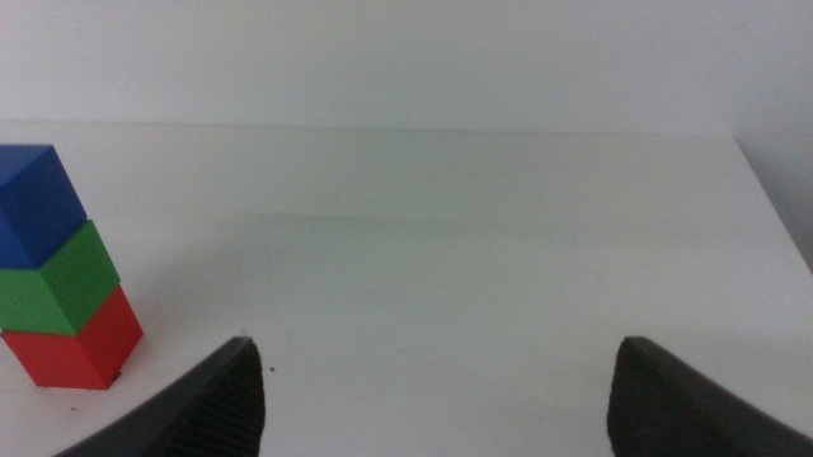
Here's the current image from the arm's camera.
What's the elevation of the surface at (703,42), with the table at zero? 10.4 cm.
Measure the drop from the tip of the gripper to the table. 20.2 cm.
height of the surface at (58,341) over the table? 4.3 cm.
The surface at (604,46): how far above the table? 9.7 cm.
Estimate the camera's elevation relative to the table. 29.8 cm.
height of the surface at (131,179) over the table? 0.0 cm.
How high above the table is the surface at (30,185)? 14.2 cm.
